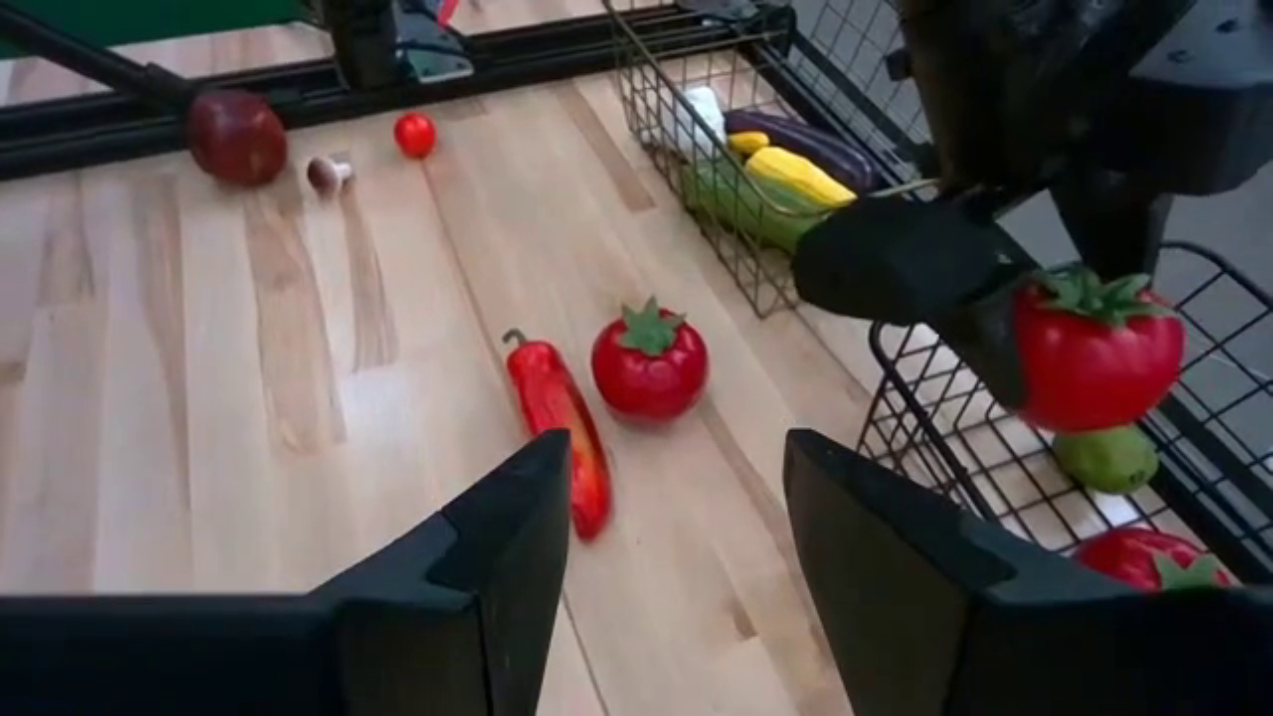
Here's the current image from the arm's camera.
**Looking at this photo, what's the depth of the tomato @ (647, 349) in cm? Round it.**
Roughly 36 centimetres

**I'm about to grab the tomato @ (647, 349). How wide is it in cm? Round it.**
Roughly 7 centimetres

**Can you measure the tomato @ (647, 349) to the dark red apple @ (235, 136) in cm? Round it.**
Roughly 36 centimetres

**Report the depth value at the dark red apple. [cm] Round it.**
Roughly 48 centimetres

